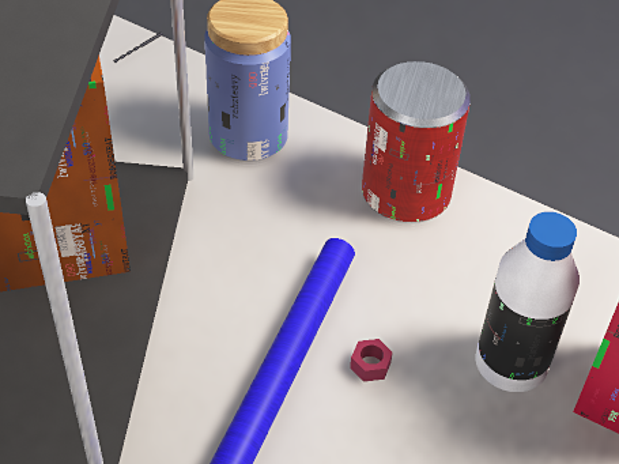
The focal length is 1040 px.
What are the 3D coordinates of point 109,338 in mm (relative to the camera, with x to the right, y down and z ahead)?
(-138, 73, 730)

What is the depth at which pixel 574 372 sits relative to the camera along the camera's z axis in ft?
2.413

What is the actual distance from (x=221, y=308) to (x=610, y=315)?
291 mm

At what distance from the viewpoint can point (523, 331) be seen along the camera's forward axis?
672mm

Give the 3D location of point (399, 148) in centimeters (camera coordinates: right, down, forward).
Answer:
(6.7, -6.1, 76.8)

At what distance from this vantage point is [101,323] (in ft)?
2.424

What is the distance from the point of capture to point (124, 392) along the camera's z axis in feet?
2.300

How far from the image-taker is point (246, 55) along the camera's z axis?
2.571 feet

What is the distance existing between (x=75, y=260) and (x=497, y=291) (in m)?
0.297

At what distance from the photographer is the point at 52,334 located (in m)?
0.731

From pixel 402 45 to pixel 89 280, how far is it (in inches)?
64.21

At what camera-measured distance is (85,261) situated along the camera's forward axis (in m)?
0.751

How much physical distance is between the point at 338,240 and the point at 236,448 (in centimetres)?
19.0

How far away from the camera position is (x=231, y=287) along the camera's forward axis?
777 mm
